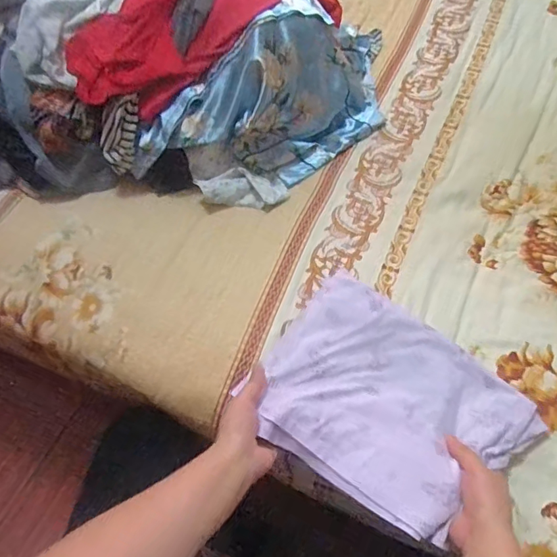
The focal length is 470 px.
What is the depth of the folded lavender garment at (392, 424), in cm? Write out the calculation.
Endpoints: (289, 323), (506, 467)
Physical size ≈ 29.6 cm
Size in the image = sqrt((506 - 289)^2 + (467 - 323)^2) = 260 px
Depth = focal length * physical size / size in the image = 470 * 29.6 / 260 = 53.5 cm
